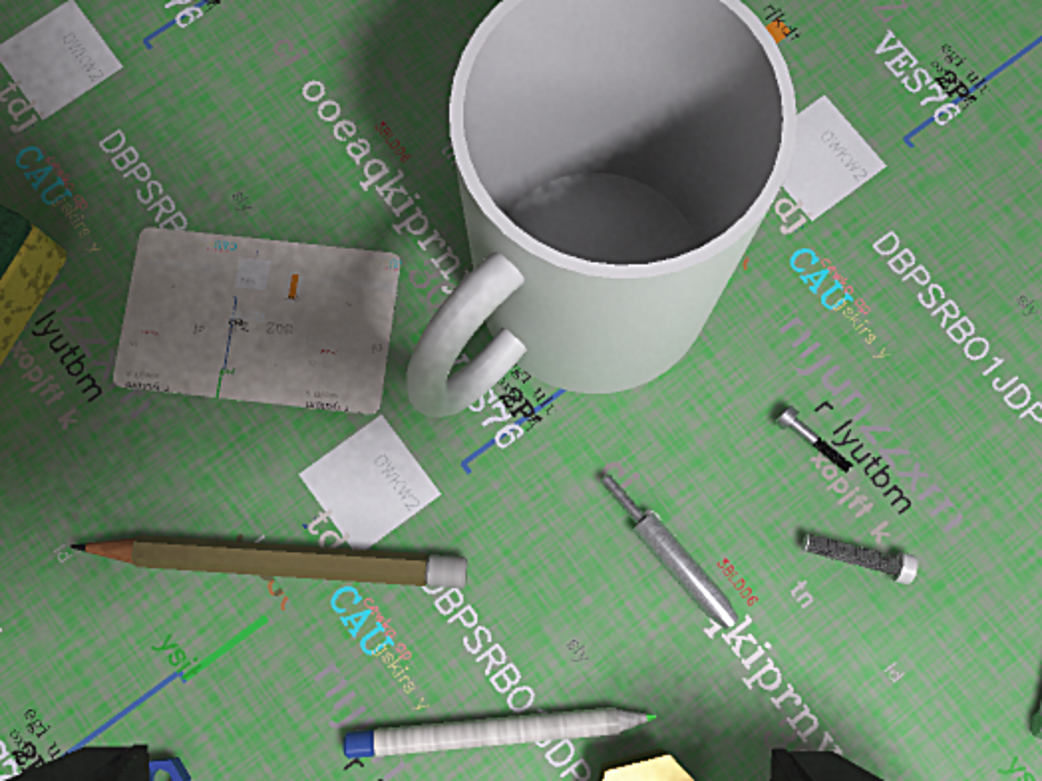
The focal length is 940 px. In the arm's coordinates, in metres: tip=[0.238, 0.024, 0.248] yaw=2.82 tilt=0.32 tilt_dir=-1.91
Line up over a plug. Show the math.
Plug: pixel (675, 559)
Where the gripper would land: (503, 690)
Offset right in the picture ~ 0.051 m
Offset up in the picture ~ 0.039 m
Picture right, in the arm's axes = (cos(yaw), sin(yaw)) = (cos(2.82), sin(2.82)) = (-0.949, 0.316)
Picture up, in the arm's axes = (-sin(yaw), cos(yaw)) = (-0.316, -0.949)
Move = offset right * picture right + offset up * picture up = 0.051 * (-0.949, 0.316) + 0.039 * (-0.316, -0.949) = (-0.061, -0.021) m
Target = tip + move = (0.238, 0.024) + (-0.061, -0.021) = (0.177, 0.003) m
Distance to move = sqrt((-0.061)**2 + (-0.021)**2) = 0.065 m
Lined up before moving (within 0.02 m)? 0.065 >= 0.02, so no
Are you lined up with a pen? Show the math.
Pen: pixel (490, 732)
Where the gripper would land: (503, 690)
Offset right in the picture ~ -0.003 m
Offset up in the picture ~ -0.012 m
Picture right, in the arm's axes = (cos(yaw), sin(yaw)) = (cos(2.82), sin(2.82)) = (-0.949, 0.316)
Picture up, in the arm's axes = (-sin(yaw), cos(yaw)) = (-0.316, -0.949)
Move = offset right * picture right + offset up * picture up = -0.003 * (-0.949, 0.316) + (-0.012) * (-0.316, -0.949) = (0.007, 0.010) m
Target = tip + move = (0.238, 0.024) + (0.007, 0.010) = (0.245, 0.034) m
Distance to move = sqrt(0.007**2 + 0.010**2) = 0.012 m
Lined up (within 0.02 m)? 0.012 < 0.02, so yes
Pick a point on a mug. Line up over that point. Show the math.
Mug: pixel (607, 183)
Where the gripper would land: (503, 690)
Offset right in the picture ~ 0.033 m
Offset up in the picture ~ 0.162 m
Picture right, in the arm's axes = (cos(yaw), sin(yaw)) = (cos(2.82), sin(2.82)) = (-0.949, 0.316)
Picture up, in the arm's axes = (-sin(yaw), cos(yaw)) = (-0.316, -0.949)
Move = offset right * picture right + offset up * picture up = 0.033 * (-0.949, 0.316) + 0.162 * (-0.316, -0.949) = (-0.083, -0.143) m
Target = tip + move = (0.238, 0.024) + (-0.083, -0.143) = (0.155, -0.119) m
Distance to move = sqrt((-0.083)**2 + (-0.143)**2) = 0.165 m
Lined up before moving (within 0.02 m)? 0.165 >= 0.02, so no
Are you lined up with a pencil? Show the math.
Pencil: pixel (285, 561)
Where the gripper would land: (503, 690)
Offset right in the picture ~ -0.065 m
Offset up in the picture ~ 0.038 m
Picture right, in the arm's axes = (cos(yaw), sin(yaw)) = (cos(2.82), sin(2.82)) = (-0.949, 0.316)
Picture up, in the arm's axes = (-sin(yaw), cos(yaw)) = (-0.316, -0.949)
Move = offset right * picture right + offset up * picture up = -0.065 * (-0.949, 0.316) + 0.038 * (-0.316, -0.949) = (0.050, -0.057) m
Target = tip + move = (0.238, 0.024) + (0.050, -0.057) = (0.288, -0.033) m
Distance to move = sqrt(0.050**2 + (-0.057)**2) = 0.076 m
Lined up (within 0.02 m)? 0.076 >= 0.02, so no
